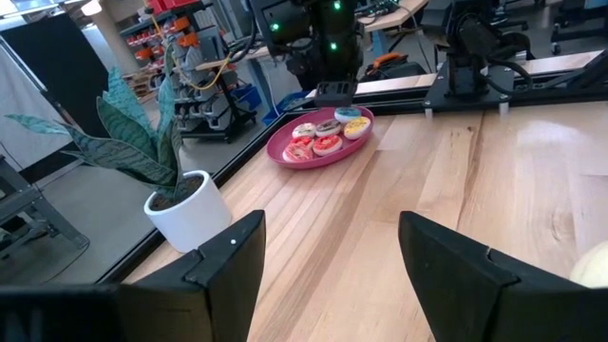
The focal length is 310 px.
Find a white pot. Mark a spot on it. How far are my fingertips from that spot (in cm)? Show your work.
Where the fingertips would meet: at (334, 228), depth ≈ 11.0 cm
White pot: at (191, 222), depth ≈ 40.3 cm
Forward = object depth − fingertip depth = 40.3 − 11.0 = 29.3 cm
Right of the fingertips ≈ -16.1 cm
Down from the fingertips ≈ 4.5 cm
Distance = √(forward² + right² + down²) = √(29.3² + (-16.1)² + 4.5²) = 33.7 cm
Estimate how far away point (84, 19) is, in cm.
351.0
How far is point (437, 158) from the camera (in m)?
0.42
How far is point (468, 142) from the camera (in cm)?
42.7
